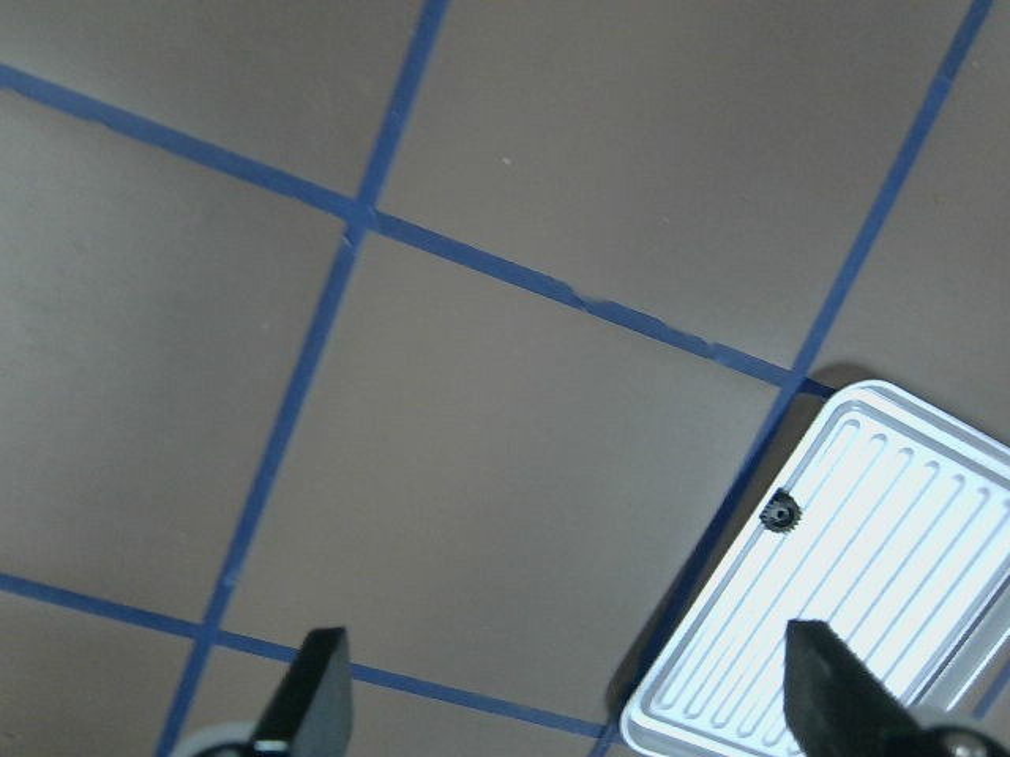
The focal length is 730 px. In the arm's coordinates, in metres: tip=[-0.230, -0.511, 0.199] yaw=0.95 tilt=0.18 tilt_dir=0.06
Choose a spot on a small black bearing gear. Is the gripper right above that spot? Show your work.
Small black bearing gear: pixel (780, 516)
Going straight down, the gripper lands at: (485, 396)
Error right in the picture ~ 0.155 m
Error up in the picture ~ -0.075 m
Picture right, in the arm's axes = (cos(yaw), sin(yaw)) = (cos(0.95), sin(0.95)) = (0.582, 0.813)
Picture up, in the arm's axes = (-sin(yaw), cos(yaw)) = (-0.813, 0.582)
Move = error right * picture right + error up * picture up = 0.155 * (0.582, 0.813) + (-0.075) * (-0.813, 0.582) = (0.151, 0.082) m
Goal = tip + move = (-0.230, -0.511) + (0.151, 0.082) = (-0.079, -0.429) m
Length of the move = sqrt(0.151**2 + 0.082**2) = 0.172 m
Lined up (within 0.02 m)? 0.172 >= 0.02, so no
